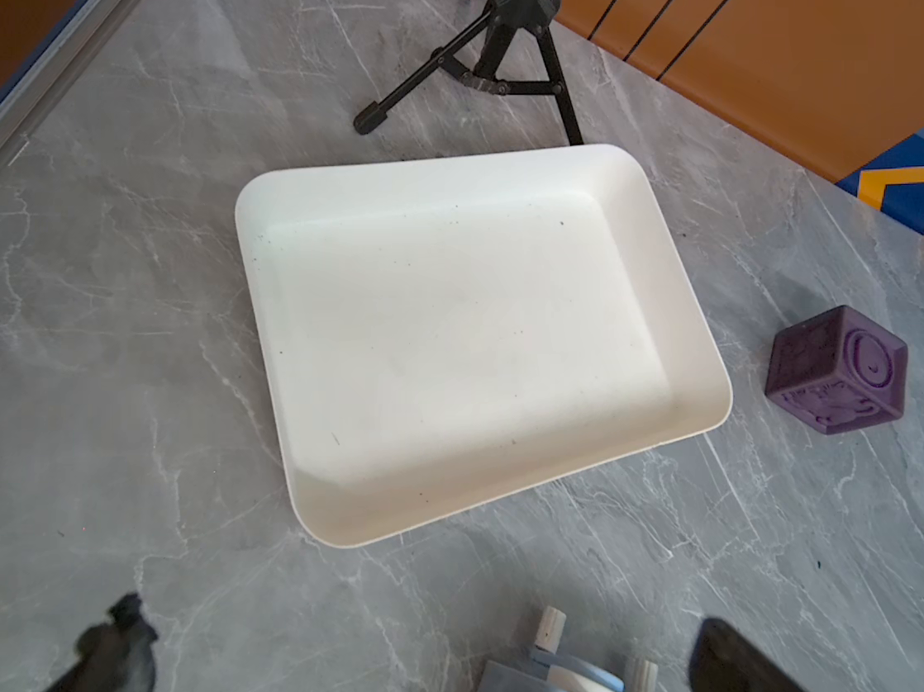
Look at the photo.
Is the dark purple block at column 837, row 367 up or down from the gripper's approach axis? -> Down
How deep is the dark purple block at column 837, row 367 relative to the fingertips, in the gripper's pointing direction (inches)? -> 9.8in
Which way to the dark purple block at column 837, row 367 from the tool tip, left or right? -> Right
